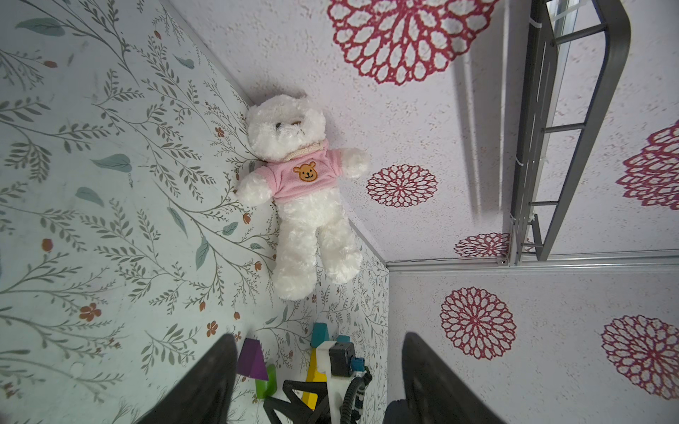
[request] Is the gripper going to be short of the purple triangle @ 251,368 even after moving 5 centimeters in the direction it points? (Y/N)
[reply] Y
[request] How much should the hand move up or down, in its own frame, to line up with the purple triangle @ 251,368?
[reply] Down by 22.7 centimeters
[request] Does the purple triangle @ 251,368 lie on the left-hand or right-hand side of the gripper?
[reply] Left
